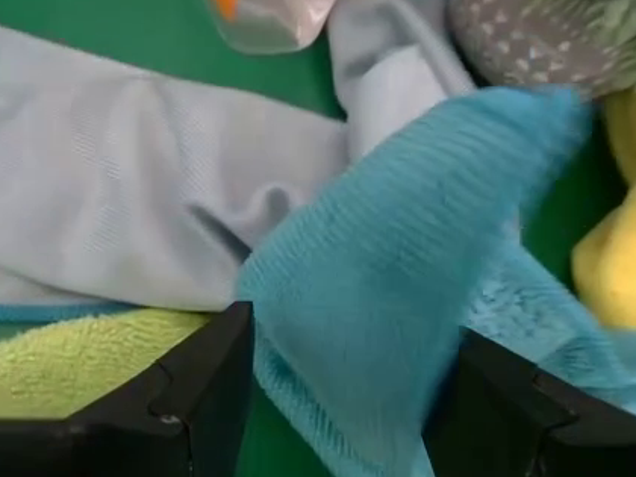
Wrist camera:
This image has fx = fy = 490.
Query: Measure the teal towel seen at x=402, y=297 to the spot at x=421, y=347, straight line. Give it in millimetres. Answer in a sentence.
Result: The 3D distance between the teal towel seen at x=402, y=297 and the spot at x=421, y=347 comes to 9 mm.
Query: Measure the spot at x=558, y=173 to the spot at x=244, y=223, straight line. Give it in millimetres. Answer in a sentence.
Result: The 3D distance between the spot at x=558, y=173 and the spot at x=244, y=223 comes to 170 mm.
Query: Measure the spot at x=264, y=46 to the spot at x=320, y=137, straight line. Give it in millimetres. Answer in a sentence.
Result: The 3D distance between the spot at x=264, y=46 and the spot at x=320, y=137 comes to 56 mm.
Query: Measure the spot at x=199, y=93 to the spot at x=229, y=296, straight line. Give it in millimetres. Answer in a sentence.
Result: The 3D distance between the spot at x=199, y=93 and the spot at x=229, y=296 comes to 69 mm.
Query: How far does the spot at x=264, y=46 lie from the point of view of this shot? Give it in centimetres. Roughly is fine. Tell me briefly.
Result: The depth of the spot at x=264, y=46 is 20 cm.
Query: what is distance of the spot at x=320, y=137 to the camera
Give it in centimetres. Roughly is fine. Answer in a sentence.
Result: The z-distance from the camera to the spot at x=320, y=137 is 17 cm.
